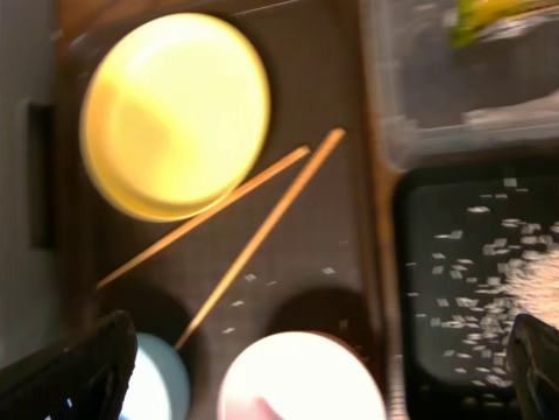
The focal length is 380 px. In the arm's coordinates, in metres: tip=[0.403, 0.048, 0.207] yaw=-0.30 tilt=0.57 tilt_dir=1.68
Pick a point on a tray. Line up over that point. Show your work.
Tray: at (440, 191)
Going straight down, the gripper lands at: (383, 276)
Gap right in the image ≈ 0.044 m
Gap up in the image ≈ 0.067 m
Image right, in the arm's axes = (cos(yaw), sin(yaw)) = (cos(-0.30), sin(-0.30)) = (0.955, -0.296)
Image up, in the arm's axes = (-sin(yaw), cos(yaw)) = (0.296, 0.955)
Move = gap right · image right + gap up · image up = 0.044 · (0.955, -0.296) + 0.067 · (0.296, 0.955) = (0.062, 0.051) m
New position = tip + move = (0.403, 0.048) + (0.062, 0.051) = (0.465, 0.099) m
Length of the move = √(0.062² + 0.051²) = 0.080 m
Lined up already (within 0.02 m)? 0.080 ≥ 0.02, so no
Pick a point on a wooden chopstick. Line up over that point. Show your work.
Wooden chopstick: at (337, 133)
Going straight down, the gripper lands at: (383, 276)
Gap right in the image ≈ -0.037 m
Gap up in the image ≈ 0.117 m
Image right, in the arm's axes = (cos(yaw), sin(yaw)) = (cos(-0.30), sin(-0.30)) = (0.955, -0.296)
Image up, in the arm's axes = (-sin(yaw), cos(yaw)) = (0.296, 0.955)
Move = gap right · image right + gap up · image up = -0.037 · (0.955, -0.296) + 0.117 · (0.296, 0.955) = (-0.001, 0.123) m
New position = tip + move = (0.403, 0.048) + (-0.001, 0.123) = (0.402, 0.171) m
Length of the move = √((-0.001)² + 0.123²) = 0.123 m
Lined up already (within 0.02 m)? 0.123 ≥ 0.02, so no
